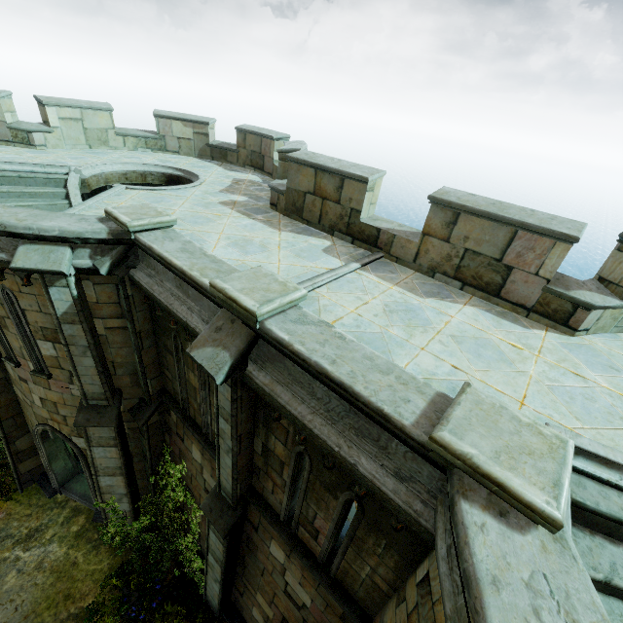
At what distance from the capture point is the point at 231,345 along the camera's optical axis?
13.7 ft

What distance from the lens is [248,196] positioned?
9.40m

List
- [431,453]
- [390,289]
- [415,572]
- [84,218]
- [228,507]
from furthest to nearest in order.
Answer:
[228,507] > [84,218] > [390,289] > [415,572] > [431,453]

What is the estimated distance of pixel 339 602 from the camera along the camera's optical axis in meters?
5.25

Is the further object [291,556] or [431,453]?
[291,556]

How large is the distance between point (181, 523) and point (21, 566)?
15.9 feet

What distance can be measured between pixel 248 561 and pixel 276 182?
9.72 meters

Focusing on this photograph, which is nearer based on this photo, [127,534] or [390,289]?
[390,289]

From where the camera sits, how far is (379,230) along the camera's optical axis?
6.58 meters

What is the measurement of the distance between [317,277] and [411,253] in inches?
87.8

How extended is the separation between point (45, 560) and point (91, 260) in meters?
10.3

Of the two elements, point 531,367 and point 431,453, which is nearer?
point 431,453

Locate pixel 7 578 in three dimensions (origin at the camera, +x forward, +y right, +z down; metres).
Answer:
(9.20, -8.98, 7.89)

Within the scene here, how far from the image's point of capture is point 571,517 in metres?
2.96

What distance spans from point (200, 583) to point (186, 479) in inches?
131

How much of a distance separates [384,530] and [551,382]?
287 centimetres

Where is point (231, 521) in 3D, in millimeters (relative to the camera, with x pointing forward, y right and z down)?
(6473, -1669, 4359)

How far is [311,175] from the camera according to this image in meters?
7.23

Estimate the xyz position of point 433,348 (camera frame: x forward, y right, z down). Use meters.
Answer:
(4.21, 1.65, 0.51)

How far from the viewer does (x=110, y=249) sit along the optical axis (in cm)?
596

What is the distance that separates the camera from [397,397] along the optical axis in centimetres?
316

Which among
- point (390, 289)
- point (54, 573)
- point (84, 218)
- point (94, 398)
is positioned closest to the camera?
point (390, 289)

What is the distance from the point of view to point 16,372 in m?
8.52
